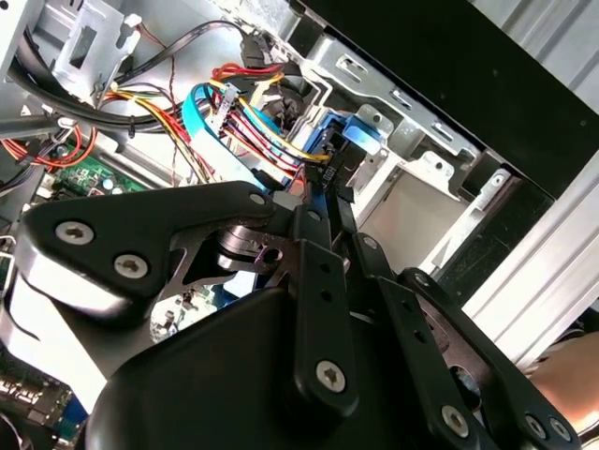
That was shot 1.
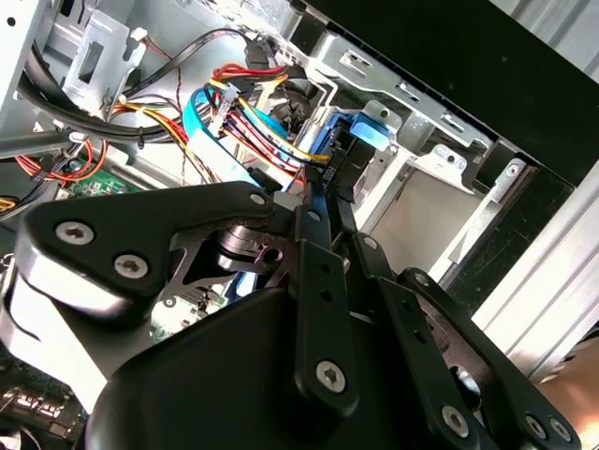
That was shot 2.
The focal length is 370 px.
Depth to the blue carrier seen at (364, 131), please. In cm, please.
15.4
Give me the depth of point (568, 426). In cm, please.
8.6
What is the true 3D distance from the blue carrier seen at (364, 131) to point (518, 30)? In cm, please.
6.5
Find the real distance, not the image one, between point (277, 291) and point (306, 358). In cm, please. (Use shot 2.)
2.6
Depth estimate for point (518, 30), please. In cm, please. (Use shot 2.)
13.4
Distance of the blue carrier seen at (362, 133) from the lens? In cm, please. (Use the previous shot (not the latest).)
15.6
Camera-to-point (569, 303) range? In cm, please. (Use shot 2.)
36.6
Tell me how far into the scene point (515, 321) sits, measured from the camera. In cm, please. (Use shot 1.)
38.3
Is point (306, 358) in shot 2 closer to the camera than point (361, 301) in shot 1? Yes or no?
yes
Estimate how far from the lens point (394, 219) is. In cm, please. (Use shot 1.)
27.7
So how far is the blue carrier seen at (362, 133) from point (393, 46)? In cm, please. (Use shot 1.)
3.5
